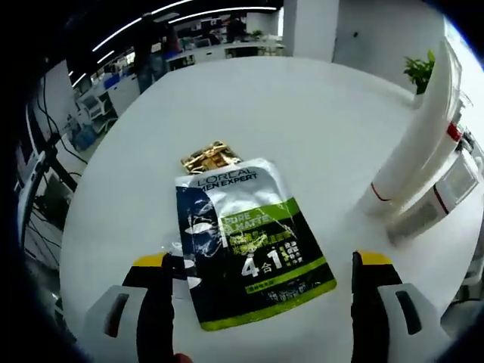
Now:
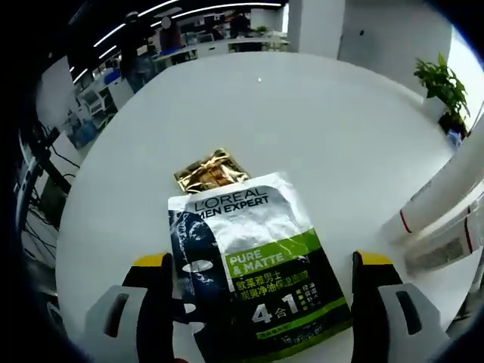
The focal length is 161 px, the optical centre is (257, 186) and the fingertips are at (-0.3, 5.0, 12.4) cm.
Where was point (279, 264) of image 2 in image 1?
[265, 224]
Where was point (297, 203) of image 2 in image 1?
[280, 179]
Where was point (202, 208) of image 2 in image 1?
[203, 183]
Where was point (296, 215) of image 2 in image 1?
[280, 188]
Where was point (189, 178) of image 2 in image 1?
[193, 163]
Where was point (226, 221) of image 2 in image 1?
[222, 192]
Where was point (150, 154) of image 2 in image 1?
[157, 146]
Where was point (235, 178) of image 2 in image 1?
[231, 161]
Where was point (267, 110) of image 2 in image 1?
[260, 108]
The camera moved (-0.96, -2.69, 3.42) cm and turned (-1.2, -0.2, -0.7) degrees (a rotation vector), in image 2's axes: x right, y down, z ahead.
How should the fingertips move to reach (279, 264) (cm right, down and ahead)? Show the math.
Match in image 1: (265, 224)
Lens distortion: too large to triangulate
Estimated depth ≈ 11.1 cm
Right of the camera ≈ 1.6 cm
Down from the camera ≈ 6.0 cm
Offset = (right, down, depth) − fingertips = (1.6, 6.0, 11.1) − (-0.3, 5.0, 12.4) = (1.9, 1.0, -1.3) cm
Between the fingers? yes
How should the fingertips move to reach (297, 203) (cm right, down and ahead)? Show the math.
Match in image 1: (280, 179)
Lens distortion: small
With the camera's turn undone = (280, 179) rotated by (1.2, 0.2, 0.7) degrees = (281, 176)
Parallax in y = 176 − 203 = -27 px
Pixels from centre = 176 − 186 = -10 px
Depth = (focal length × move down − pixels from centre × move ahead) ÷ parallax = (161 × (-2.69) − (-10) × 3.42) ÷ (-27) = (-433.09 − (-34.2)) ÷ (-27) = -398.89 ÷ (-27) = 14.8 cm
Right of the camera = (x − centre x) × depth ÷ focal length = (297 − 257) × 14.8 ÷ 161 = 3.7 cm
Down from the camera = (y − centre y) × depth ÷ focal length = (203 − 186) × 14.8 ÷ 161 = 1.6 cm
Offset = (right, down, depth) − fingertips = (3.7, 1.6, 14.8) − (-0.3, 5.0, 12.4) = (4.0, -3.4, 2.4) cm
Between the fingers? no
